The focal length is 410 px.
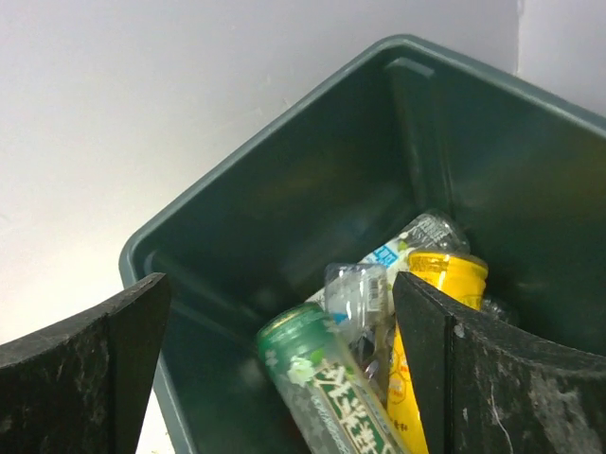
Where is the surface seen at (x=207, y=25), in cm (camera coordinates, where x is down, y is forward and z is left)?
(-16.0, 32.3, 7.5)

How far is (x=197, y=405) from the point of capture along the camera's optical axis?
22.9 cm

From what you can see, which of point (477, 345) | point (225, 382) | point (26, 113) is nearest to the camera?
point (477, 345)

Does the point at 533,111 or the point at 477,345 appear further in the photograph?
the point at 533,111

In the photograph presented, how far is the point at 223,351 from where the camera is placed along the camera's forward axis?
305 mm

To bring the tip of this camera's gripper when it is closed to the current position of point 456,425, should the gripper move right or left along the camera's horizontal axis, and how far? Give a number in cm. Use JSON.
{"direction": "right", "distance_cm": 4.4}

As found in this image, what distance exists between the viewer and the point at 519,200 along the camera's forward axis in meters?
0.293

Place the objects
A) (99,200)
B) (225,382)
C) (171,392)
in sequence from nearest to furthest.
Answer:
(171,392)
(225,382)
(99,200)

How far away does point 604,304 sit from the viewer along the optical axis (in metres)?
0.282

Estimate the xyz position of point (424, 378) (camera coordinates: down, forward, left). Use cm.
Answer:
(4.3, 11.6, -3.4)

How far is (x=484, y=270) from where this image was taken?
1.080 feet

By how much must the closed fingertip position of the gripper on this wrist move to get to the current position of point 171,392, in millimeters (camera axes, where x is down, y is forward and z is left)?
(70, 71, 62)

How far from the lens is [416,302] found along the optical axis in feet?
0.404

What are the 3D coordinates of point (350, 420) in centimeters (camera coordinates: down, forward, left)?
(12.2, 25.6, -3.0)

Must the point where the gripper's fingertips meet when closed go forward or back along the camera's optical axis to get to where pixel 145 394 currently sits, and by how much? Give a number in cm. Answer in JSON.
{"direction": "back", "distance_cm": 2.4}

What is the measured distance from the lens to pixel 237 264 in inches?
13.77

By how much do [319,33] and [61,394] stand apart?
33.1cm

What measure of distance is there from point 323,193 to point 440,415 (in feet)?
0.859

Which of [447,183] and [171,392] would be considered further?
[447,183]

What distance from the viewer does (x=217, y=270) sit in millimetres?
343

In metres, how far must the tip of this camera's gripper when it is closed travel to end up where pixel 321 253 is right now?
0.250

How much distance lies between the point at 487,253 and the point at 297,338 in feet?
0.685

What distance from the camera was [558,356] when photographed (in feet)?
0.239

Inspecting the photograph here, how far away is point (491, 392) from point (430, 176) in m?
0.326

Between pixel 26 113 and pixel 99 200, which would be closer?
pixel 26 113

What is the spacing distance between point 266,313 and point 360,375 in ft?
0.480

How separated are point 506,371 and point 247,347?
11.90 inches
